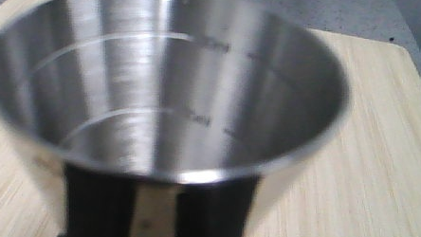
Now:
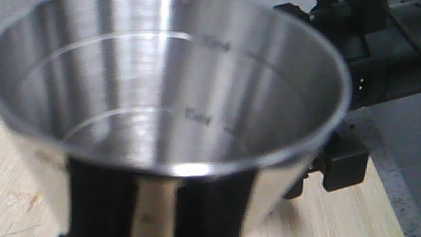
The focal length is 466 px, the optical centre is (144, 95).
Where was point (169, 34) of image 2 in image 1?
moved
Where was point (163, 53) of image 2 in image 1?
moved
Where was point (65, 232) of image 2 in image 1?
on the gripper
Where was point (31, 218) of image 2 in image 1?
hidden
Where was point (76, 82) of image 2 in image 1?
moved
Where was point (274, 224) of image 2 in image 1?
hidden
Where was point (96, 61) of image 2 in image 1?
moved
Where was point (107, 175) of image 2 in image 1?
on the gripper
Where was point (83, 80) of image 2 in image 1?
moved
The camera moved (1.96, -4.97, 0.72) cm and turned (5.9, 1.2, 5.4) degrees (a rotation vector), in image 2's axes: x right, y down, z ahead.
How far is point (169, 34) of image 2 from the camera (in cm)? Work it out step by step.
Same point in image 1: it moved, so can't triangulate
Depth ≈ 9.5 cm
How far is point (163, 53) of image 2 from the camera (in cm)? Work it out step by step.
Same point in image 1: it moved, so can't triangulate
Depth ≈ 9.7 cm
